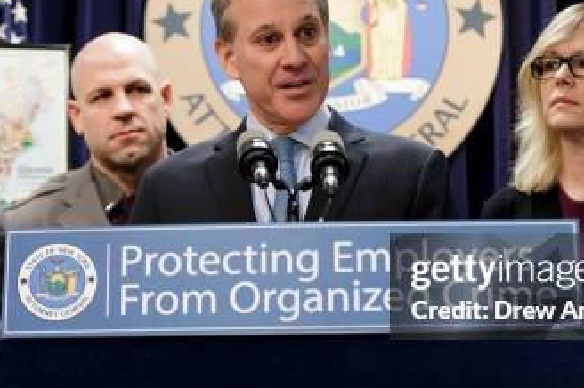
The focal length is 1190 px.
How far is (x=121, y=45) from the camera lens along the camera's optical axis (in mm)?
3042

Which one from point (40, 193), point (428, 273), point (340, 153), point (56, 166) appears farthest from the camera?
point (56, 166)

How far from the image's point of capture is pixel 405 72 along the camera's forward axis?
4346 mm

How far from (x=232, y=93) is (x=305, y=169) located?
7.95 ft

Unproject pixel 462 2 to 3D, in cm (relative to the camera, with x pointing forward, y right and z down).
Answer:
(437, 63, -71)

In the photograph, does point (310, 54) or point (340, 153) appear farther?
point (310, 54)

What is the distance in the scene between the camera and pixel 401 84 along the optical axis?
4343 millimetres

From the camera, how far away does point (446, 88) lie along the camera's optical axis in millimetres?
4351

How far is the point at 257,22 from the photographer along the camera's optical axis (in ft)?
6.82

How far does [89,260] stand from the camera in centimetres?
128

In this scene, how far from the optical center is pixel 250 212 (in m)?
1.92

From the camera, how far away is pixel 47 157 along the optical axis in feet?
12.8

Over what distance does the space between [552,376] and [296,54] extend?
0.95m

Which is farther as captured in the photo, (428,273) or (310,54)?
(310,54)

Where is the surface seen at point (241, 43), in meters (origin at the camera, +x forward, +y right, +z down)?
(2.10, -0.09, -0.27)

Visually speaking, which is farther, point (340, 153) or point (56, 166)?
point (56, 166)

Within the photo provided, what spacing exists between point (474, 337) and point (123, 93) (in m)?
1.85

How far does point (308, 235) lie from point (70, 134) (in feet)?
9.24

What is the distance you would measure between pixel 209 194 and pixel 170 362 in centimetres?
72

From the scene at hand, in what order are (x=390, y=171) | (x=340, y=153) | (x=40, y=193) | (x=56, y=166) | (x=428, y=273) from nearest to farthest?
1. (x=428, y=273)
2. (x=340, y=153)
3. (x=390, y=171)
4. (x=40, y=193)
5. (x=56, y=166)

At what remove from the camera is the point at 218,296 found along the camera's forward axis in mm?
1270

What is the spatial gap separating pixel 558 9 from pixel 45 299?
3.58 metres

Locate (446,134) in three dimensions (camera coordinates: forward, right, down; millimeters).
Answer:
(4324, 562, -218)
